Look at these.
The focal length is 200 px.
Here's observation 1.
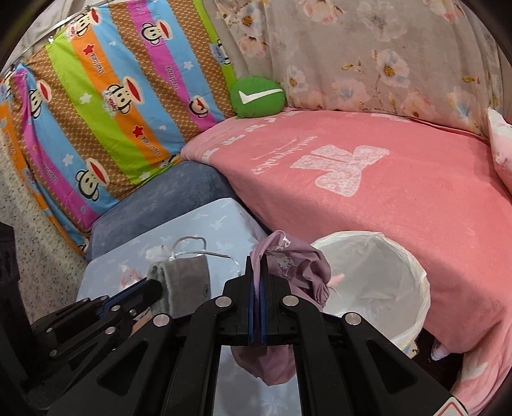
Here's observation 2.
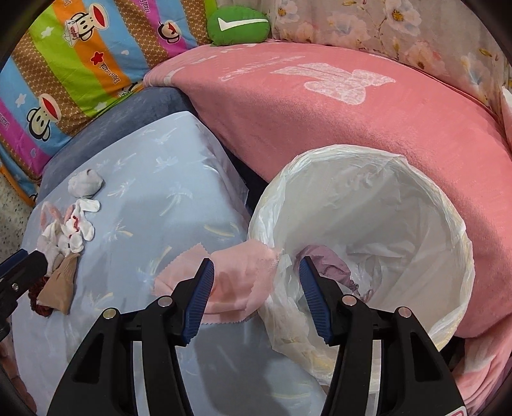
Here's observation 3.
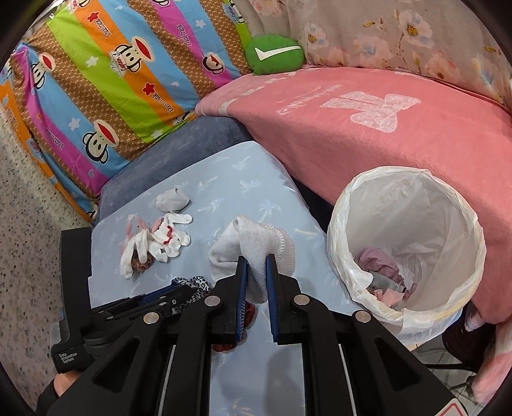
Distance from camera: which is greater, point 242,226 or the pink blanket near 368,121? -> pink blanket near 368,121
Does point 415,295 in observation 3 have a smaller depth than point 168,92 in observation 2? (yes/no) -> Yes
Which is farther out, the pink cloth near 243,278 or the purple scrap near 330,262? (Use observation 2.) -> purple scrap
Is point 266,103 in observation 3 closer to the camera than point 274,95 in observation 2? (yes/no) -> No
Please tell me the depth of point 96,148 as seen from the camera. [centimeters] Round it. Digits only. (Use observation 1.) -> 69
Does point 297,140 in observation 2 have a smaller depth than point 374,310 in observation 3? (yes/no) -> No
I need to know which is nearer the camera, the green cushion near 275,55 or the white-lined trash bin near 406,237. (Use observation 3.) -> white-lined trash bin
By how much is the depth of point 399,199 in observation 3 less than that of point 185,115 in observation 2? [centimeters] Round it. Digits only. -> 8
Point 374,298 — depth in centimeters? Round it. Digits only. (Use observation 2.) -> 29
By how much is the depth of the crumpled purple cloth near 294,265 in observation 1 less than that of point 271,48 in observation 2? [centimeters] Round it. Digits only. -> 43
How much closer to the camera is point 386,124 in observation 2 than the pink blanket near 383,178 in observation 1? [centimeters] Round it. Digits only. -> 19
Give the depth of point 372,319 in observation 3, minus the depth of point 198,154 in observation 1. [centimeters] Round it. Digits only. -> -85
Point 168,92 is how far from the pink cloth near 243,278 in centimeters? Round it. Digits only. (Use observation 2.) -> 71
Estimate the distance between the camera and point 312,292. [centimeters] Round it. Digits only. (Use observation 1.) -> 14
